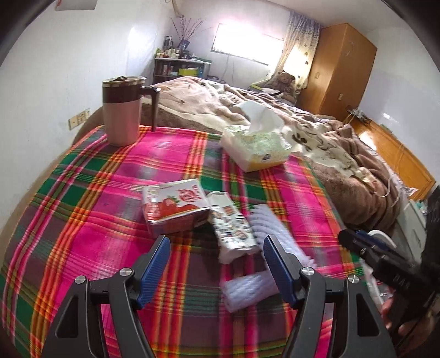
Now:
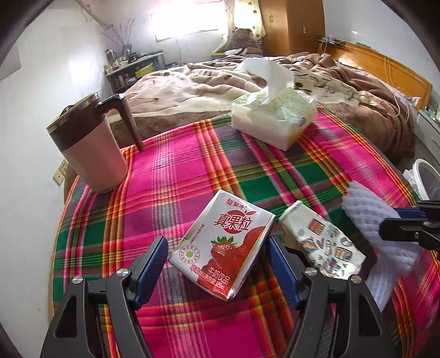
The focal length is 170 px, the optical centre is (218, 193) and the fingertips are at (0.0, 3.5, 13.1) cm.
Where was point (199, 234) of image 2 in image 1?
[165, 189]
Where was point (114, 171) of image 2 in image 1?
[129, 135]
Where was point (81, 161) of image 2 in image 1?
[112, 116]
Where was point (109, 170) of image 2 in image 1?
[127, 133]
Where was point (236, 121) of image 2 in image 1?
[223, 140]
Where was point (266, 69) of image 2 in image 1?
[256, 111]
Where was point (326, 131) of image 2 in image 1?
[289, 174]
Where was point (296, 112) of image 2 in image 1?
[265, 149]
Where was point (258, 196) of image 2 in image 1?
[208, 187]
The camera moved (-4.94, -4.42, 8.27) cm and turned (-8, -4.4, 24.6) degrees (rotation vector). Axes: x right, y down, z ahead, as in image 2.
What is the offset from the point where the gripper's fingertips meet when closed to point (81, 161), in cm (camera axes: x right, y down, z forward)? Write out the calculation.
Match in image 1: (112, 116)
Lens distortion: large, but it has little effect on this depth
With the camera's turn undone = (112, 116) rotated by (8, 4.4, -24.6) degrees = (97, 141)
Shift in y = 141 - 161 = -20 px
Pixels from centre = 141 - 193 = -52 px
Depth = (focal length * move down - pixels from centre * move ahead) / shift = (170 * (-4.42) - (-52) * 8.27) / (-20) = (-751.4 - (-430.04)) / (-20) = -321.36 / (-20) = 16.1 cm
Right of the camera: about -17.4 cm
Down from the camera: about -4.1 cm
Offset = (right, down, depth) - fingertips = (-17.4, -4.1, 16.1) - (0.0, 3.5, 13.1) = (-17.4, -7.6, 3.0) cm
Between the fingers? no
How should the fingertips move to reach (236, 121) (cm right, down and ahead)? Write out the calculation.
Match in image 1: (223, 140)
Lens distortion: too large to triangulate
Depth: about 23.8 cm
Right of the camera: about 2.8 cm
Down from the camera: about -10.8 cm
Offset = (right, down, depth) - fingertips = (2.8, -10.8, 23.8) - (0.0, 3.5, 13.1) = (2.8, -14.3, 10.7) cm
Between the fingers? no
